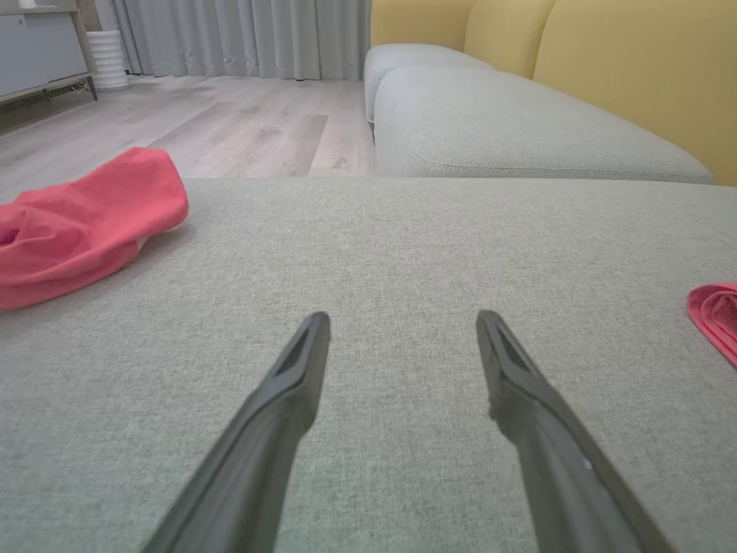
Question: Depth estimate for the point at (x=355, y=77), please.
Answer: approx. 3.42 m

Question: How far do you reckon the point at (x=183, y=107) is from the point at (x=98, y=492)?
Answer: approx. 2.67 m

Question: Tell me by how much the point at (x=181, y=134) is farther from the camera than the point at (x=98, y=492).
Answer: approx. 1.77 m

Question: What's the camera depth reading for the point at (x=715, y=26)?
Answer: approx. 0.65 m

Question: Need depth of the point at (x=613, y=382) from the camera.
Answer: approx. 0.17 m

